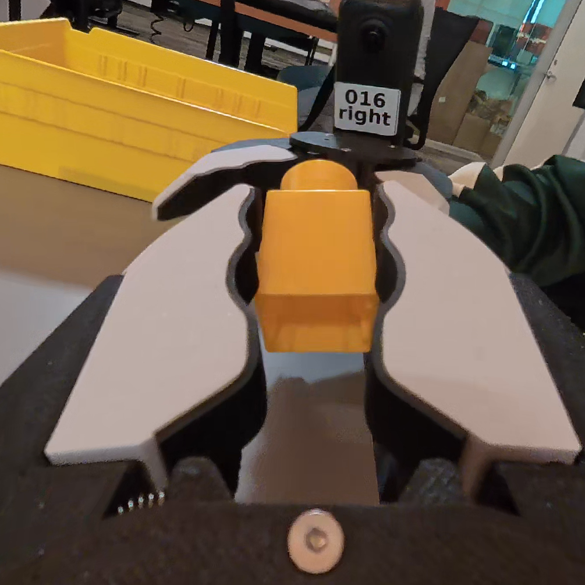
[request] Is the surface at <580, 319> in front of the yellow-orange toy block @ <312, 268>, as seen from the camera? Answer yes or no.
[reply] no
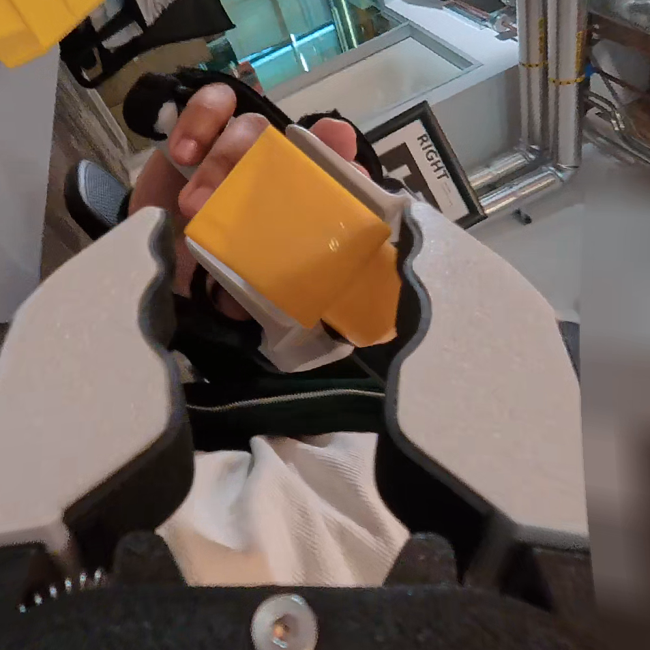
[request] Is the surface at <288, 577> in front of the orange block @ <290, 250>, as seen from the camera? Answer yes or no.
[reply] no
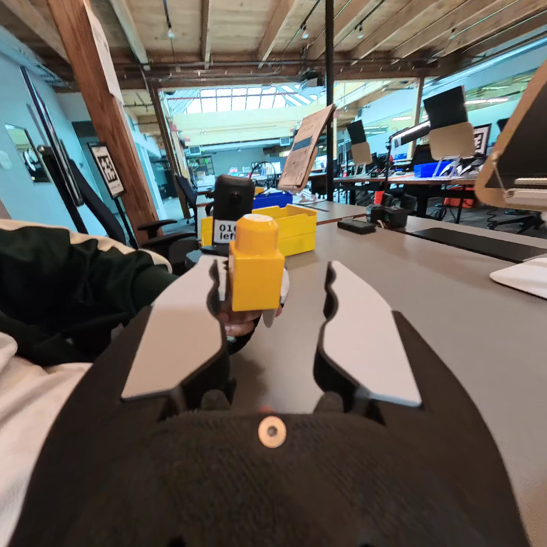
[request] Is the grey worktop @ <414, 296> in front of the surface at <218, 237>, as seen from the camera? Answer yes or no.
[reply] no
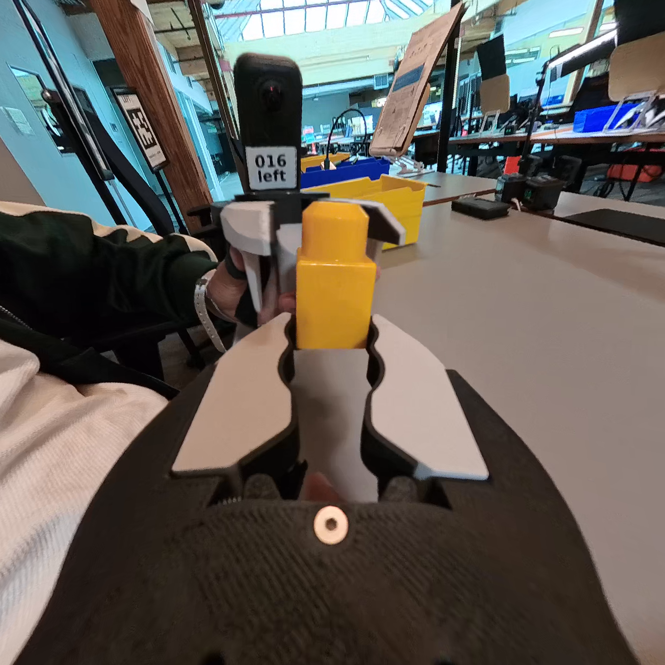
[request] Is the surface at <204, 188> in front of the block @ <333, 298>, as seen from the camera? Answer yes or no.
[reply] no
